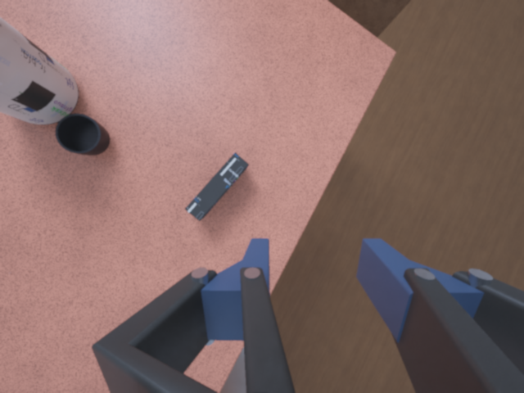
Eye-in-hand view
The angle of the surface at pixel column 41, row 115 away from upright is 0°.
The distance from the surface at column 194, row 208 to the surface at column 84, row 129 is 156 millimeters.
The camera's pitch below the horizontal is 81°.
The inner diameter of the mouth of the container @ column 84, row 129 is 38 millimeters.
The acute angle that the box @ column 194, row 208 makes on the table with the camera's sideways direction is 50°.
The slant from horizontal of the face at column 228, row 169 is 0°.
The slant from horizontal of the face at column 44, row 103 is 90°.
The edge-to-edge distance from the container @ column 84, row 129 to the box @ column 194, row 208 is 115 millimeters.
